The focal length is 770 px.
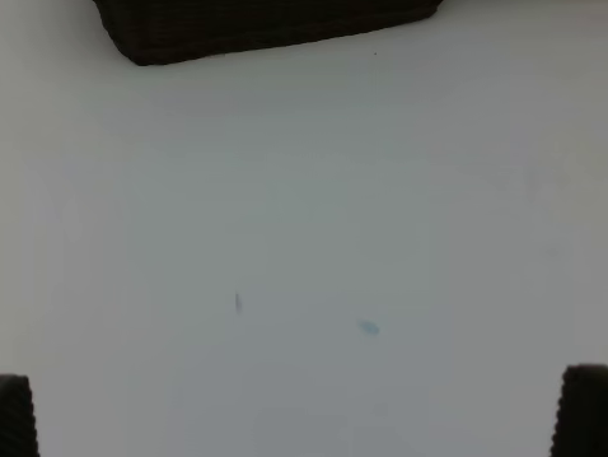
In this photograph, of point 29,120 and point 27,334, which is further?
point 29,120

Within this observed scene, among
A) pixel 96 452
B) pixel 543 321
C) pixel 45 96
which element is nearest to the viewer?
pixel 96 452

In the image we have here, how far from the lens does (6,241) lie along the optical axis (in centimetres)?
44.4

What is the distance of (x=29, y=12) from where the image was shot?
560 millimetres

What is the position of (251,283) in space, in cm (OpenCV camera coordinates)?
(-3.0, 3.1, 44.0)

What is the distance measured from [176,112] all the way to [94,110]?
0.05m

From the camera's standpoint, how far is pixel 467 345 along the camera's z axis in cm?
42.6

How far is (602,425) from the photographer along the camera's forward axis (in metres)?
0.10

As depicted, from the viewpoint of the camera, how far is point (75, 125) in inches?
19.69

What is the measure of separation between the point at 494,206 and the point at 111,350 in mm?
246

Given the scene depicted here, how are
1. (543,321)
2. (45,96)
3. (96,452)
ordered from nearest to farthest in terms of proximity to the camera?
(96,452) < (543,321) < (45,96)

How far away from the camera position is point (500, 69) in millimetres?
561

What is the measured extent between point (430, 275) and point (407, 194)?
0.06 meters

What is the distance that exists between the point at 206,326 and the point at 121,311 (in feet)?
0.16

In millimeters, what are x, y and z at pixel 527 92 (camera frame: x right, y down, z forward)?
(157, -96, 550)

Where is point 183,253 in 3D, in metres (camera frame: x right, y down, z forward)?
(-0.070, 0.015, 0.448)

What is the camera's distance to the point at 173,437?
0.38 meters

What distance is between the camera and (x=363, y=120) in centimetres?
52.2

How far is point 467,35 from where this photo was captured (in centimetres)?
58.1

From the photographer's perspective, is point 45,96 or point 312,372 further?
point 45,96

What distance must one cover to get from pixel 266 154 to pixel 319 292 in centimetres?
10.8

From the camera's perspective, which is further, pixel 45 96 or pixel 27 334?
pixel 45 96

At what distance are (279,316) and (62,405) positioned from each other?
122 mm
